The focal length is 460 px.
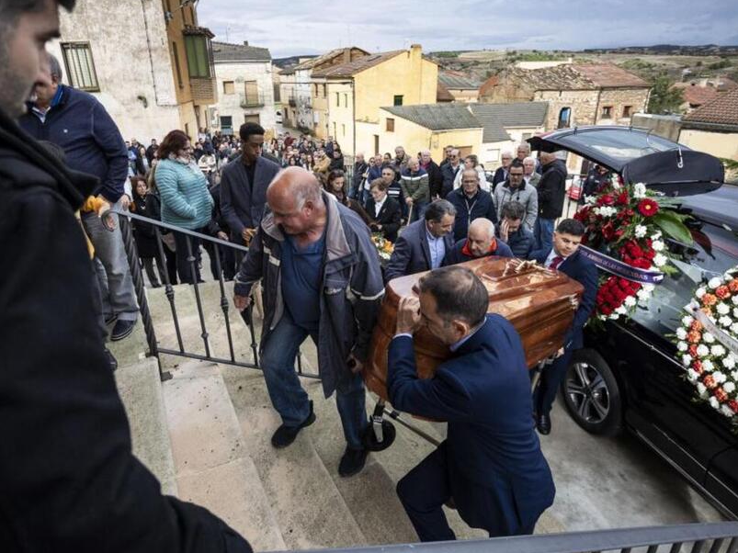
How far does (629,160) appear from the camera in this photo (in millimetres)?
4633

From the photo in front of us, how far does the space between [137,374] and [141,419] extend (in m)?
0.43

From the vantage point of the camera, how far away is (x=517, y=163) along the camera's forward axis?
783 centimetres

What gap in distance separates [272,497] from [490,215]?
4963 millimetres

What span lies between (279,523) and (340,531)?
0.35 metres

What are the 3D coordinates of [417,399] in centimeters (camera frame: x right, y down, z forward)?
(22, 57, 219)

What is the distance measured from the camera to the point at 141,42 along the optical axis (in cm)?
1639

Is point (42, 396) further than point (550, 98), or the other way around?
point (550, 98)

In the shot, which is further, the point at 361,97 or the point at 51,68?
the point at 361,97

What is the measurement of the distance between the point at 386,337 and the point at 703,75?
276ft

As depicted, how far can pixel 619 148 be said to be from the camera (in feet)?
16.5

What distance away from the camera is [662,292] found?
151 inches

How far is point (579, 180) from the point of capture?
1372 centimetres

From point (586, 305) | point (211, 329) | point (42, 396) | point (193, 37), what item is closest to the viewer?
point (42, 396)

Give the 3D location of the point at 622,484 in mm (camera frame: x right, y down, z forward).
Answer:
(1946, 1605, 3703)

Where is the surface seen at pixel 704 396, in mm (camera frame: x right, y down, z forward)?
(2120, 760, 3074)

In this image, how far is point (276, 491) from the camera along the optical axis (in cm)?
280

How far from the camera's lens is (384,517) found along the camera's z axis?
2814 mm

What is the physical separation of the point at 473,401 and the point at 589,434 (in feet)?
8.91

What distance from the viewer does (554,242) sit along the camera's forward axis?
4.03m

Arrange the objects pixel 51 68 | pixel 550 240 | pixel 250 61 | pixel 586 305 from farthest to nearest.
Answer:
1. pixel 250 61
2. pixel 550 240
3. pixel 586 305
4. pixel 51 68

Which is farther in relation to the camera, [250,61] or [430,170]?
[250,61]

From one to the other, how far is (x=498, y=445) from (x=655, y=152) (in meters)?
3.77
